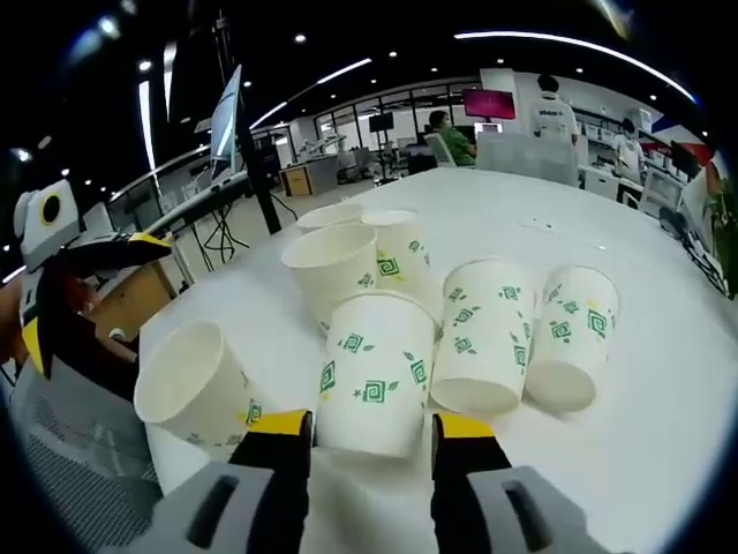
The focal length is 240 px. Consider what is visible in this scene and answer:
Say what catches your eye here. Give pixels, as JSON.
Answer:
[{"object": "white table", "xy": [646, 450]}]

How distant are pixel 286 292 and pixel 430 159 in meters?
3.913

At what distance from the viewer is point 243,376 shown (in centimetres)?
12.5

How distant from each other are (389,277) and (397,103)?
566.0 centimetres

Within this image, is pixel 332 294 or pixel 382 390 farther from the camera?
pixel 332 294

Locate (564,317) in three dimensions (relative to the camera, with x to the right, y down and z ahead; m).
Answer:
(0.115, 0.013, 0.110)

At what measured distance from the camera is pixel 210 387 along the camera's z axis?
0.089 metres

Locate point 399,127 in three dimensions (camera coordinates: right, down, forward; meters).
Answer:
(0.634, -3.555, 4.243)

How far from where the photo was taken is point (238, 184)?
0.378m

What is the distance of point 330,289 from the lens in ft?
0.525

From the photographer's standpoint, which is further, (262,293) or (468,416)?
(262,293)

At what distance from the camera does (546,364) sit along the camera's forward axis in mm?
105

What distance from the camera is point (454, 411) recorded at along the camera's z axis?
13.5 cm

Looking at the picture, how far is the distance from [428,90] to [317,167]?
294.3 centimetres

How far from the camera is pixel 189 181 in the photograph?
4.145 metres

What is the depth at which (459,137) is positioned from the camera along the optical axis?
171.6cm

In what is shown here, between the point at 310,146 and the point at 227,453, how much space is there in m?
5.164

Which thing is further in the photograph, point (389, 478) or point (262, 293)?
point (262, 293)
